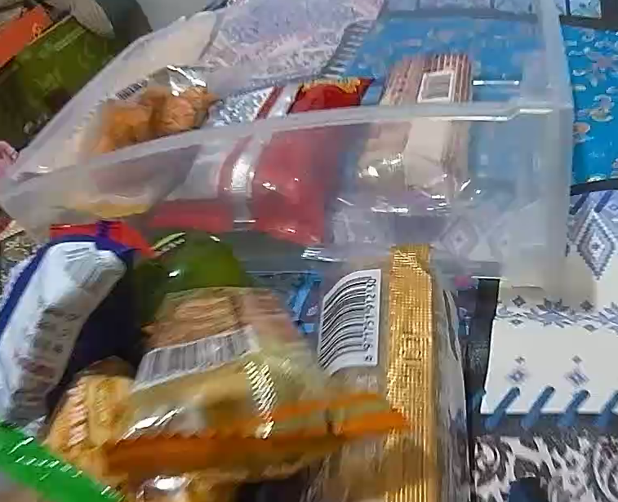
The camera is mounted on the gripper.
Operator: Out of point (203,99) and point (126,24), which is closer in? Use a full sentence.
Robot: Checking point (203,99) against point (126,24), the one with less depth is point (203,99).
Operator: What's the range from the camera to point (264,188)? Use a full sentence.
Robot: Point (264,188) lies at roughly 16.4 cm from the camera.
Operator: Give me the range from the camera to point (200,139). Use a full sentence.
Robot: Relative to the camera, point (200,139) sits at a depth of 15.6 cm.
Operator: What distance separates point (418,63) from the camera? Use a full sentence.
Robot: The depth of point (418,63) is 24.6 cm.
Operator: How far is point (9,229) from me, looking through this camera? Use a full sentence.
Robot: Judging by eye, point (9,229) is 35.2 cm from the camera.
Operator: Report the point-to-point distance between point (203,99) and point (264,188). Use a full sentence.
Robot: The distance from point (203,99) to point (264,188) is 11.5 cm.
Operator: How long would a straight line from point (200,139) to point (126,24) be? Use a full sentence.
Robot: Point (200,139) and point (126,24) are 167.5 cm apart.
